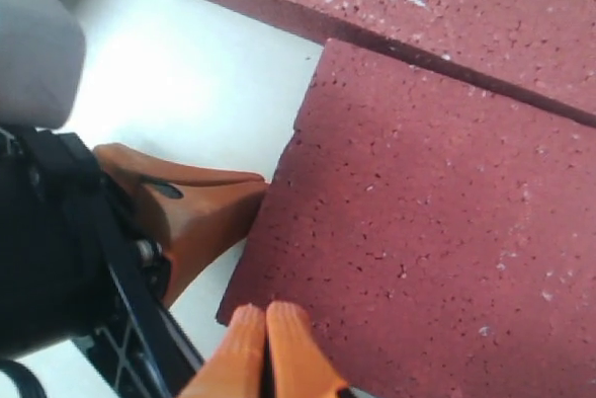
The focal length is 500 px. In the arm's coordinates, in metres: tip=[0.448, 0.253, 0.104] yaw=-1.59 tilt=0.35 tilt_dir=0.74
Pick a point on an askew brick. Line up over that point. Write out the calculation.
Askew brick: pixel (426, 221)
Spot straight below the gripper: (311, 274)
Error right in the picture ≈ 0.041 m
Error up in the picture ≈ 0.022 m
Picture right, in the arm's axes = (cos(yaw), sin(yaw)) = (cos(-1.59), sin(-1.59)) = (-0.019, -1.000)
Picture up, in the arm's axes = (-sin(yaw), cos(yaw)) = (1.000, -0.019)
Move = error right · picture right + error up · picture up = 0.041 · (-0.019, -1.000) + 0.022 · (1.000, -0.019) = (0.021, -0.041) m
New position = tip + move = (0.448, 0.253) + (0.021, -0.041) = (0.469, 0.212) m
Length of the move = √(0.021² + (-0.041)²) = 0.046 m
Lined up to begin with (within 0.02 m)? 0.046 ≥ 0.02, so no
